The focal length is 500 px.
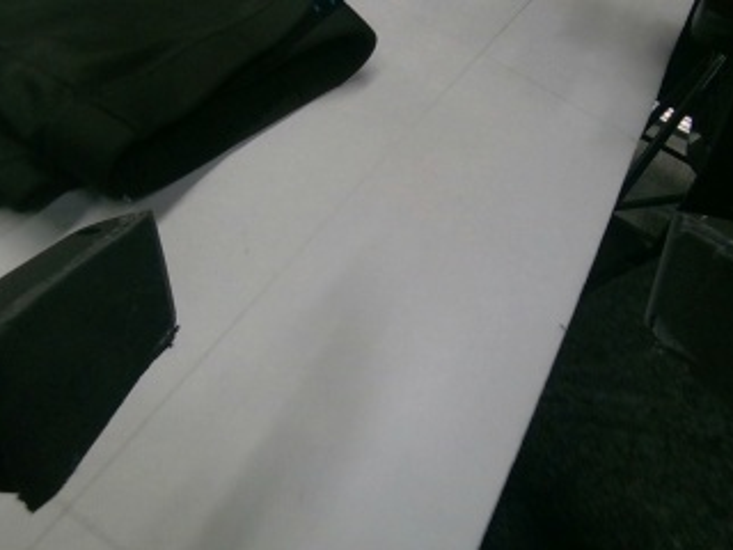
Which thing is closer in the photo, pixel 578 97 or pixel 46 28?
pixel 46 28

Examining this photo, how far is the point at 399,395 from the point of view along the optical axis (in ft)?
0.582

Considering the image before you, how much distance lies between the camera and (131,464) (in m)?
0.149

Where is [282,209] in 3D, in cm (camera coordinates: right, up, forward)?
(-3.5, 2.8, 21.1)

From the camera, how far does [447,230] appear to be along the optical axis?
0.734ft

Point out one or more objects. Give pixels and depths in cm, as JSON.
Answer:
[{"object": "garment", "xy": [115, 79], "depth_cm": 18.5}]

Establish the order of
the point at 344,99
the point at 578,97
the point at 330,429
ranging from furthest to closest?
the point at 578,97 → the point at 344,99 → the point at 330,429

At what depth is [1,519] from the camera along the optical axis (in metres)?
0.135

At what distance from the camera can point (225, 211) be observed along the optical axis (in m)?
0.204

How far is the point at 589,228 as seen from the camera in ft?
0.802

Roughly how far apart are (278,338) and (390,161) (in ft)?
0.351

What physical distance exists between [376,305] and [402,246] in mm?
33

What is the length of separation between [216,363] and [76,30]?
155 mm

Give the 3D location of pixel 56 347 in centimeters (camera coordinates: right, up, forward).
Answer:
(-3.9, -0.9, 6.3)

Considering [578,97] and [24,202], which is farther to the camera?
[578,97]

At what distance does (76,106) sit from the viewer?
17.2cm

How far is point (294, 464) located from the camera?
0.518 feet

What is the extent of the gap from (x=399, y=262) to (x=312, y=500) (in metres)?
0.098
